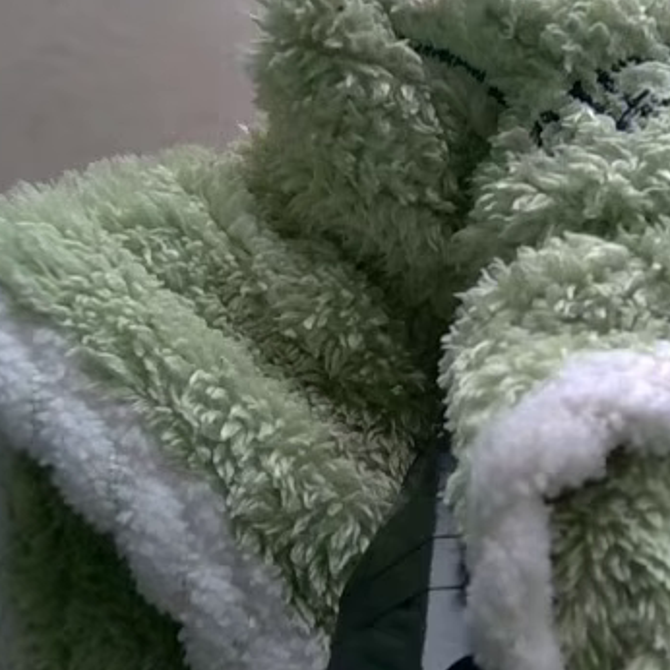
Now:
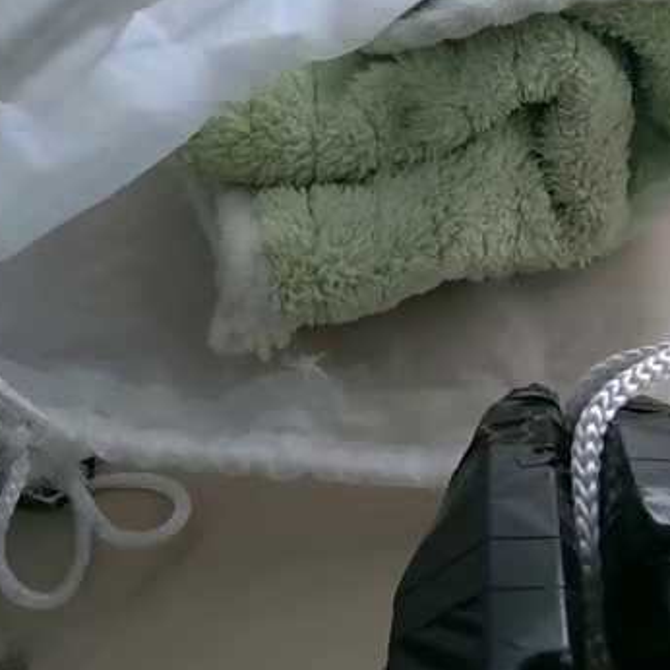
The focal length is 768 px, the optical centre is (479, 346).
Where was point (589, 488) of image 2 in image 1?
moved
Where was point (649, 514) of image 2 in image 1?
on the gripper
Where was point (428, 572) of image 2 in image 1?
on the gripper
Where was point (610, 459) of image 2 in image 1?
on the gripper
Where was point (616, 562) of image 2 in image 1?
on the gripper
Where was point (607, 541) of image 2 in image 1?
on the gripper
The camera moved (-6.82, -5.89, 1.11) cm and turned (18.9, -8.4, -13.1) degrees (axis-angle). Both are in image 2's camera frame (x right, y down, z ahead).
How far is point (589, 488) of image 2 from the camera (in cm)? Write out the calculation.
Same point in image 1: it moved, so can't triangulate
Depth by eye ≈ 7.0 cm
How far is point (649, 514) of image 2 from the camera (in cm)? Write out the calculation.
Same point in image 1: it moves with the camera, so can't triangulate
Depth by eye ≈ 6.1 cm
